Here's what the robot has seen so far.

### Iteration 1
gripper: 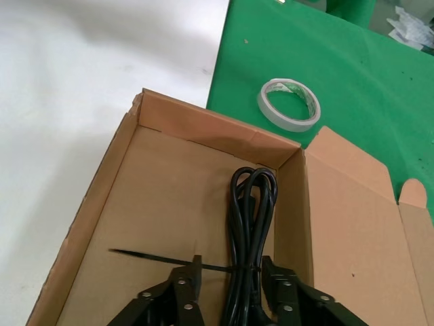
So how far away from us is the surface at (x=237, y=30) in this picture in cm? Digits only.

46.3


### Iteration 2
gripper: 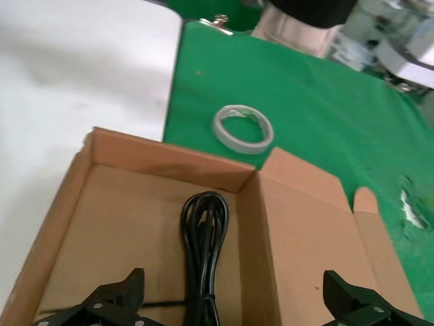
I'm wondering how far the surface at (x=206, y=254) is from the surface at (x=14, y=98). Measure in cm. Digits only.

29.7

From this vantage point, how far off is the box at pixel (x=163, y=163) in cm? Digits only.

29.5

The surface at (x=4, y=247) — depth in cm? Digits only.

22.4

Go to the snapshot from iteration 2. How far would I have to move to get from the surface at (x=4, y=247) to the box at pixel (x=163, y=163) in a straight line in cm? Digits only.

15.8

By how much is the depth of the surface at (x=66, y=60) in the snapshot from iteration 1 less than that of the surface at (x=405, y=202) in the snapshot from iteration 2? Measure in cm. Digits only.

11.0

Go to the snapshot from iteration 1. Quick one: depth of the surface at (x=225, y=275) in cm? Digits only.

24.5

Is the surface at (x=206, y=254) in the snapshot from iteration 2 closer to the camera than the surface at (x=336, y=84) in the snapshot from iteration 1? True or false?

True.

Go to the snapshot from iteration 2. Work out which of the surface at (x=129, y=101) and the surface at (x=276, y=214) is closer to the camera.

surface at (x=276, y=214)

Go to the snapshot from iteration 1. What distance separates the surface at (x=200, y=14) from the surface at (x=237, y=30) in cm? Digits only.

6.8

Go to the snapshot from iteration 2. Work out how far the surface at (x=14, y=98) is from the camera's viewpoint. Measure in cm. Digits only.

32.0

